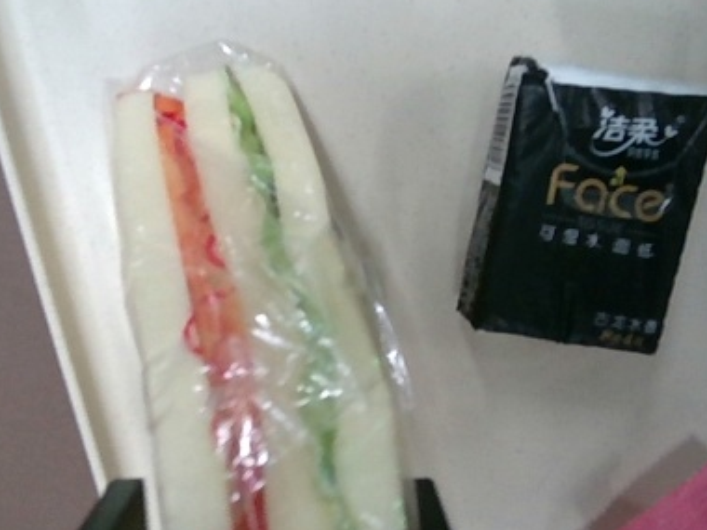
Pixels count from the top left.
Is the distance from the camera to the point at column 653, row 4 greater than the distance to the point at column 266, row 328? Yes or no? yes
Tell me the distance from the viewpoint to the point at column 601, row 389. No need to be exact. Around 9 inches.
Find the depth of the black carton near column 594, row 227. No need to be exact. About 7 inches from the camera.
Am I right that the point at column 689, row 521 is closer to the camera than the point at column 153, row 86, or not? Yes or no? no
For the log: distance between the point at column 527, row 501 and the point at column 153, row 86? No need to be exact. Close to 7 inches.
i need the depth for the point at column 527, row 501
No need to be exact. Approximately 9 inches.
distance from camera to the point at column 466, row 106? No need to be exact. Close to 8 inches.
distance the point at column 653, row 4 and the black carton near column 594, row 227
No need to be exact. About 3 inches apart.
